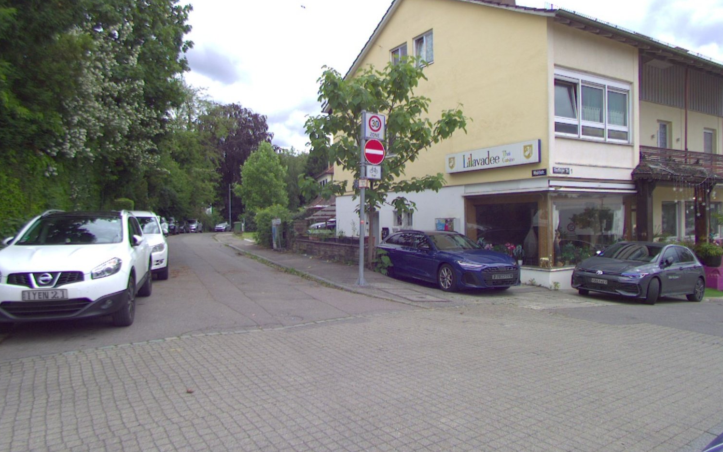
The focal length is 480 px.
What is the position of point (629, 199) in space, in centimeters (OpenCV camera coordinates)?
(843, -82, 1577)

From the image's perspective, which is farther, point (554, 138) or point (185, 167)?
point (185, 167)

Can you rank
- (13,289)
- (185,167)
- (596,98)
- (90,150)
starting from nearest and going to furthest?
1. (13,289)
2. (90,150)
3. (596,98)
4. (185,167)

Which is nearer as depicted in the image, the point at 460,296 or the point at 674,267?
the point at 460,296

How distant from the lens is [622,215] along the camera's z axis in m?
15.7

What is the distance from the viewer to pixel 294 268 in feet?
46.0

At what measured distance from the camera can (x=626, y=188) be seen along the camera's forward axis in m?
15.2

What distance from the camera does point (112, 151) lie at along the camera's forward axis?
1309 cm

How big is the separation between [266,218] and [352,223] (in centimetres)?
416

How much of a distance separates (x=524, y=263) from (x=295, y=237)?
950 centimetres

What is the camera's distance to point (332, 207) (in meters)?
24.7

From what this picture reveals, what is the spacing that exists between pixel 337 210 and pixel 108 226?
1488cm

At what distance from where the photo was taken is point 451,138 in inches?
634

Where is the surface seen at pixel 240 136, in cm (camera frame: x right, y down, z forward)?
(-1992, -1410, 7713)

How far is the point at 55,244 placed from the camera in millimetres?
6291

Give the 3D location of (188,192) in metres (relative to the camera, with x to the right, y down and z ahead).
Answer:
(-18.72, -3.45, 50.73)

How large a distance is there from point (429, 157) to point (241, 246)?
1123 cm

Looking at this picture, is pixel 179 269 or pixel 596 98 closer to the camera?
pixel 179 269

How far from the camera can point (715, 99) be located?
853 inches

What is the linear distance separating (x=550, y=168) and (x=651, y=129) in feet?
27.5

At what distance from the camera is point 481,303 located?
982cm

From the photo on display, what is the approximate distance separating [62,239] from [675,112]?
2177 cm

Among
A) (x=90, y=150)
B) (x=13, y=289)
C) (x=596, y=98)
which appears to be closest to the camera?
(x=13, y=289)
